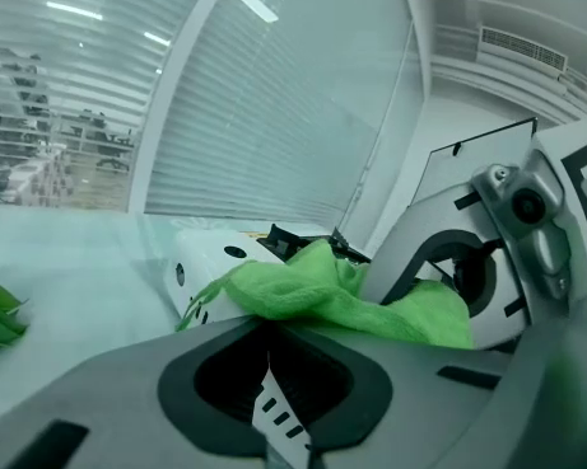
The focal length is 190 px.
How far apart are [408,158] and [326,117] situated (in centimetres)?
158.9

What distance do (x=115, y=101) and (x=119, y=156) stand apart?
101 mm

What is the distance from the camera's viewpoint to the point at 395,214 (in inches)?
67.62

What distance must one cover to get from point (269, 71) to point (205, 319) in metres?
0.541

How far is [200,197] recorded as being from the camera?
0.431 metres

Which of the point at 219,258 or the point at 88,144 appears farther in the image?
the point at 88,144

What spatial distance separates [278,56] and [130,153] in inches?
16.93

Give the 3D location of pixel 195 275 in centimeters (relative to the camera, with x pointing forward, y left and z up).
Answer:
(14.5, 8.0, -3.5)

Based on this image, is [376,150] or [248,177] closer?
[248,177]

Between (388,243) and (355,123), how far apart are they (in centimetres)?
89.0

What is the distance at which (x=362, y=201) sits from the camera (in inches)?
49.74

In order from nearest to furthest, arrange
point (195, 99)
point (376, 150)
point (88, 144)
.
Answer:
point (88, 144), point (195, 99), point (376, 150)

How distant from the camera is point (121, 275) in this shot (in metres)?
0.169

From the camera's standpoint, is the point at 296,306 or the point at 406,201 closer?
the point at 296,306

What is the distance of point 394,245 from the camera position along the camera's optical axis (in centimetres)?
10.8

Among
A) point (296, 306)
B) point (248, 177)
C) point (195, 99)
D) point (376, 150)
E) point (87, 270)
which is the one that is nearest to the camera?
point (296, 306)

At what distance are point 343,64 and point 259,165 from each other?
1.699 feet

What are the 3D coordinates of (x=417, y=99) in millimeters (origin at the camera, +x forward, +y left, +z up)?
(1420, -1193, 1196)

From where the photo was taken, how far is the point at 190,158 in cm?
36.3

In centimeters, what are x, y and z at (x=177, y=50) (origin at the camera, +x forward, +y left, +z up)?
(20.7, 18.9, 32.3)

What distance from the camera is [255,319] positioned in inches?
3.93

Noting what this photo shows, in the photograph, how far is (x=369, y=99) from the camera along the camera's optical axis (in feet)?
2.613

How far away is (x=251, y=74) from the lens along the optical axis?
0.358 meters
